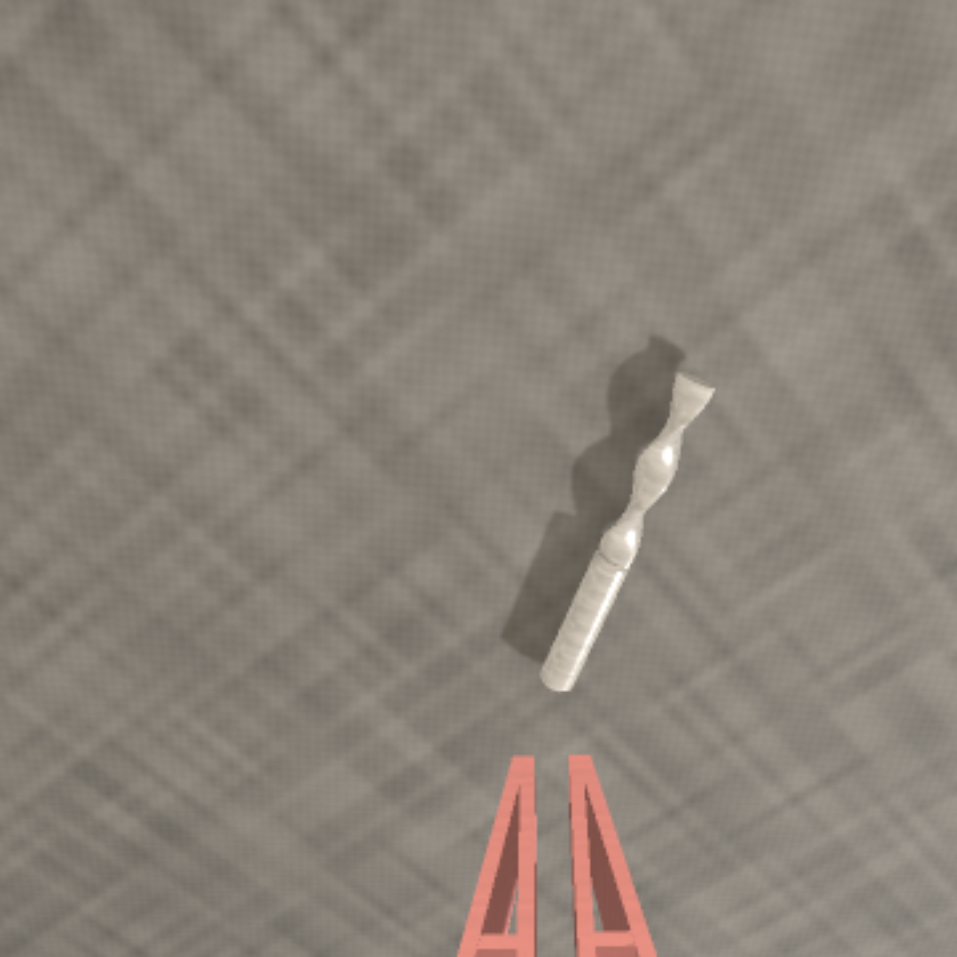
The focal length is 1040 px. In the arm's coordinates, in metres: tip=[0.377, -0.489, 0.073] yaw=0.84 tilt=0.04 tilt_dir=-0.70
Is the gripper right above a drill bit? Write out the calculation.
Drill bit: at (623, 538)
Where the gripper would land: (544, 498)
Gap right in the picture ≈ 0.015 m
Gap up in the picture ≈ -0.006 m
Picture right, in the arm's axes = (cos(yaw), sin(yaw)) = (cos(0.84), sin(0.84)) = (0.667, 0.745)
Picture up, in the arm's axes = (-sin(yaw), cos(yaw)) = (-0.745, 0.667)
Move = gap right · picture right + gap up · picture up = 0.015 · (0.667, 0.745) + (-0.006) · (-0.745, 0.667) = (0.014, 0.007) m
New position = tip + move = (0.377, -0.489) + (0.014, 0.007) = (0.391, -0.482) m
Distance to move = √(0.014² + 0.007²) = 0.016 m
Lined up (within 0.02 m)? 0.016 < 0.02, so yes
